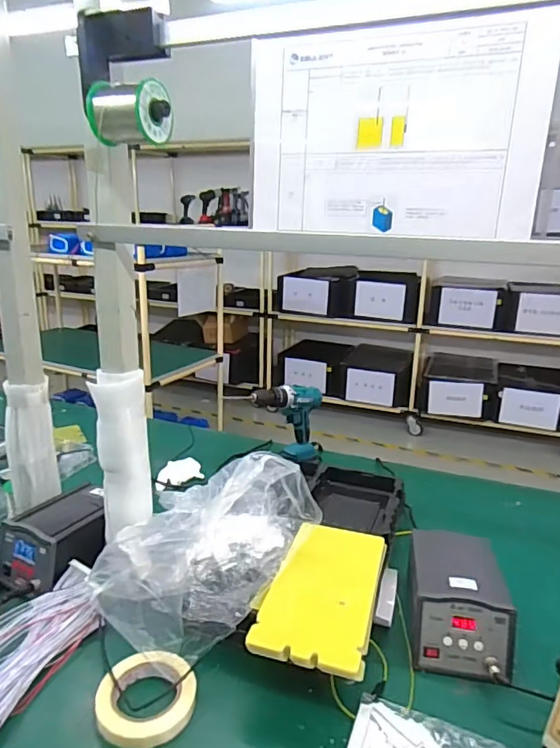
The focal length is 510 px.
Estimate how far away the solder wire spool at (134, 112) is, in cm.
61.1
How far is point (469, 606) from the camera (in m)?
0.695
